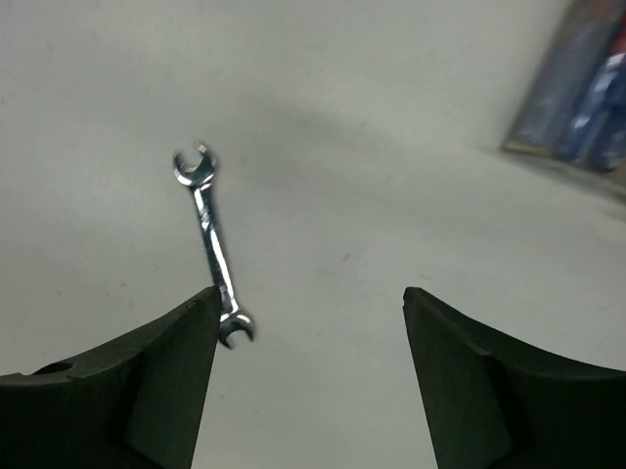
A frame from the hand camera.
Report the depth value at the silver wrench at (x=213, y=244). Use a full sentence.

Measured from the camera, the silver wrench at (x=213, y=244) is 27.2 centimeters away.

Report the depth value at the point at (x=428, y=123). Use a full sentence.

Measured from the camera, the point at (x=428, y=123) is 25.3 centimeters away.

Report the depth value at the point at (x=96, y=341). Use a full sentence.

Measured from the camera, the point at (x=96, y=341) is 29.5 centimeters away.

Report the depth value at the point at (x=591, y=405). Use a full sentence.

Measured from the camera, the point at (x=591, y=405) is 4.9 centimeters away.

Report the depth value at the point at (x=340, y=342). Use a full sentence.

Measured from the camera, the point at (x=340, y=342) is 30.1 centimeters away.

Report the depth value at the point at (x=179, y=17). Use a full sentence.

Measured from the camera, the point at (x=179, y=17) is 22.9 centimeters away.

